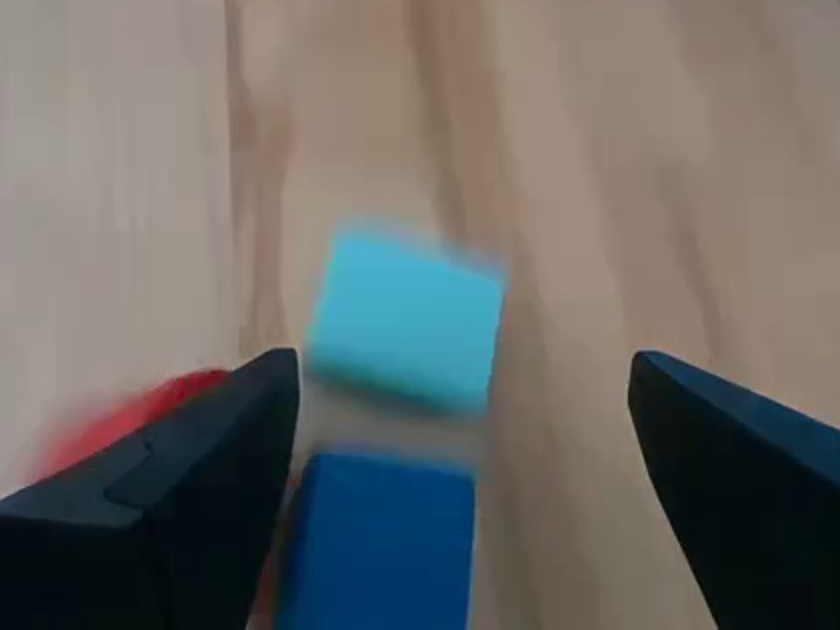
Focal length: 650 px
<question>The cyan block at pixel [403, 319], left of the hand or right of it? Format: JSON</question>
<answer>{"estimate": "left"}</answer>
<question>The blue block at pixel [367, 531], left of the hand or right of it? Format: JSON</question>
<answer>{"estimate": "left"}</answer>
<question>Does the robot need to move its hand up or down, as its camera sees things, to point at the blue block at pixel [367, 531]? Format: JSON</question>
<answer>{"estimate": "down"}</answer>
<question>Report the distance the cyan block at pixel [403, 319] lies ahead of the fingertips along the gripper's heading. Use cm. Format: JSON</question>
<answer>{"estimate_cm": 1.2}</answer>
